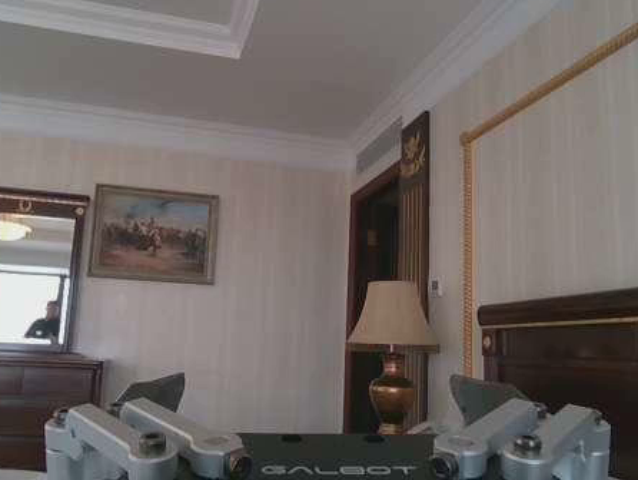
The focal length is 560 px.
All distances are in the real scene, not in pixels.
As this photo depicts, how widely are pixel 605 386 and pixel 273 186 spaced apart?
269.8cm

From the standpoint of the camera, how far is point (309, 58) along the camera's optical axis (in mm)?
2982

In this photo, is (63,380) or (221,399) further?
(221,399)

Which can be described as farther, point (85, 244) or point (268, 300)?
point (268, 300)

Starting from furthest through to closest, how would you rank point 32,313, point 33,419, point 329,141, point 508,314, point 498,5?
point 329,141, point 32,313, point 33,419, point 498,5, point 508,314

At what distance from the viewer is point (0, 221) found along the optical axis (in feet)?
10.943

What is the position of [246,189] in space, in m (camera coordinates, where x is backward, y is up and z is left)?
(-3.880, 0.345, 0.502)

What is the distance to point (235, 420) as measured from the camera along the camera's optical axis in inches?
140.75

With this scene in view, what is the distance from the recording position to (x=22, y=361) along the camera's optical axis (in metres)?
2.842

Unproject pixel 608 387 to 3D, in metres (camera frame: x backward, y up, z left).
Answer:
(-1.622, -0.423, -0.829)

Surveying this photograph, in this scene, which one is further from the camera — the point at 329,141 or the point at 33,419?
the point at 329,141

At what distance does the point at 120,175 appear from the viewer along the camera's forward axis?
363.6 centimetres

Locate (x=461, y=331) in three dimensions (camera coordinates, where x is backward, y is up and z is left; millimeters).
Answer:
(-2498, -407, -628)

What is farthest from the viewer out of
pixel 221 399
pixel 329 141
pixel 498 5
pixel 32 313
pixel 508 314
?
pixel 329 141

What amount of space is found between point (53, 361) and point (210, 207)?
1.416 meters

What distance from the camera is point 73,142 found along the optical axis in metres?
3.583

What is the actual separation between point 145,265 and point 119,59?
1.280 m

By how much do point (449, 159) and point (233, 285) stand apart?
66.86 inches

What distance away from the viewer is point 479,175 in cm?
248.3

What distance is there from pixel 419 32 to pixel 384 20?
205mm

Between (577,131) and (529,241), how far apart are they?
420mm

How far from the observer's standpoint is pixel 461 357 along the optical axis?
2.474 metres

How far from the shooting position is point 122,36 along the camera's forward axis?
9.172 feet
